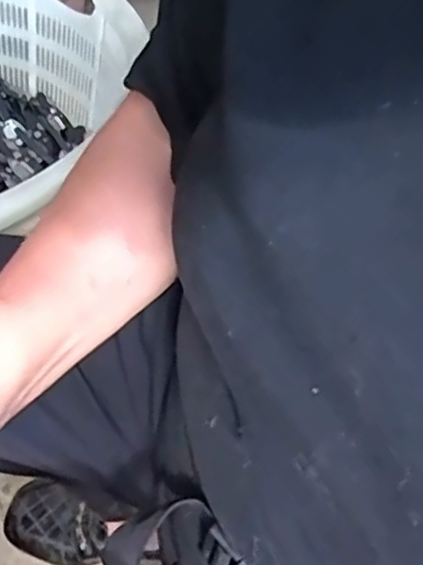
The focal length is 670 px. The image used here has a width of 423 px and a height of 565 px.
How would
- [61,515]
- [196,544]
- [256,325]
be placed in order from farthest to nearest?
[61,515] > [196,544] > [256,325]

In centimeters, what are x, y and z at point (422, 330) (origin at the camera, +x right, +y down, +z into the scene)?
(5.2, 1.1, 17.4)

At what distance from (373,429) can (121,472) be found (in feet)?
0.97

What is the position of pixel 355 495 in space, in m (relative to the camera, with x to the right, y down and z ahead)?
(0.036, 0.053, 0.180)

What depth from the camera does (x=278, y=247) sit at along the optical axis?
0.636 ft

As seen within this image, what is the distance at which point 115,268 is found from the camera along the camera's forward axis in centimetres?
31.7

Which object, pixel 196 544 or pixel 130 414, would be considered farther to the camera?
pixel 130 414

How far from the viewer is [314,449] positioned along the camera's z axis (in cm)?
18.8

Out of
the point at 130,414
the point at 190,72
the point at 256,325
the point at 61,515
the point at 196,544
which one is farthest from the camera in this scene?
the point at 61,515

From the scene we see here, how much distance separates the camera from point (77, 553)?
0.67 metres

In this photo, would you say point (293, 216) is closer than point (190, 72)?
Yes

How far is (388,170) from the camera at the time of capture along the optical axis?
0.18 meters

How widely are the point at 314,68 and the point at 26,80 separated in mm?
905

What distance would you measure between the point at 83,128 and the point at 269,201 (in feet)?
2.67

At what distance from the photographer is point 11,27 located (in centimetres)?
96.5

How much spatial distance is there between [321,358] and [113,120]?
21.7 cm

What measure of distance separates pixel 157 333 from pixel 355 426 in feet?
0.79

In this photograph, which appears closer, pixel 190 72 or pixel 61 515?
pixel 190 72

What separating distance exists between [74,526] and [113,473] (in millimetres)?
270

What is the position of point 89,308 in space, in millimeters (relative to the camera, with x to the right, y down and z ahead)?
(-56, 12, 307)

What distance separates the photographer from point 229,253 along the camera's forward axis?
8.14 inches

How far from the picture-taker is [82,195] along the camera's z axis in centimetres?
32.3

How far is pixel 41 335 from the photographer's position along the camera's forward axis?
0.951ft
